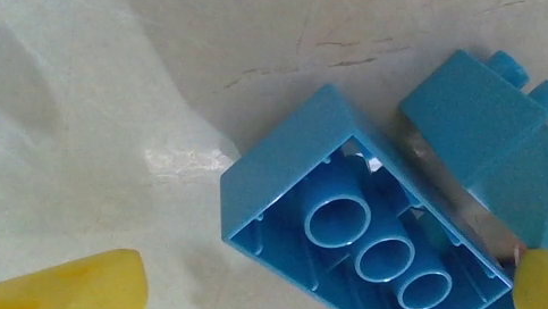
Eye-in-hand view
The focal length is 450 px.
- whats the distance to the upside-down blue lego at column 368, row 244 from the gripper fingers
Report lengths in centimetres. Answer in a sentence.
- The straight-line distance between the gripper tips and the upside-down blue lego at column 368, row 244 is 1.1 centimetres.
